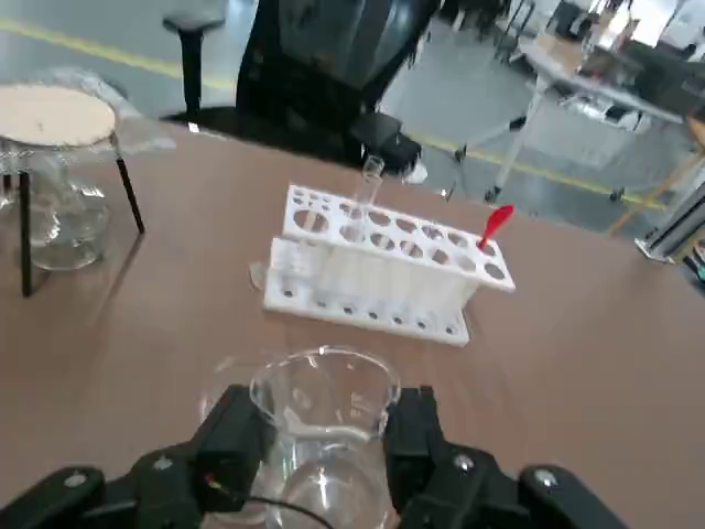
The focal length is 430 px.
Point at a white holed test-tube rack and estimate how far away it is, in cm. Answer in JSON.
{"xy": [379, 280], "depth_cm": 42.6}
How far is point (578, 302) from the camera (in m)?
0.60
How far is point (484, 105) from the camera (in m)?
3.87
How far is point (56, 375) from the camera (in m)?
0.30
